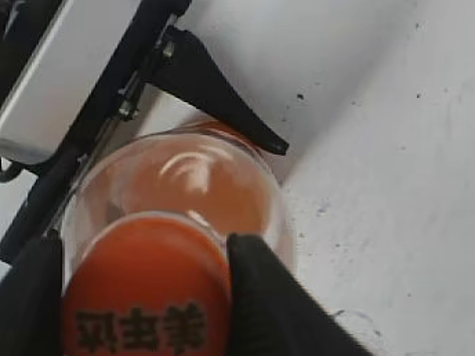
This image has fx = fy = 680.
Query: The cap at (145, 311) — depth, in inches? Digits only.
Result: 4.1
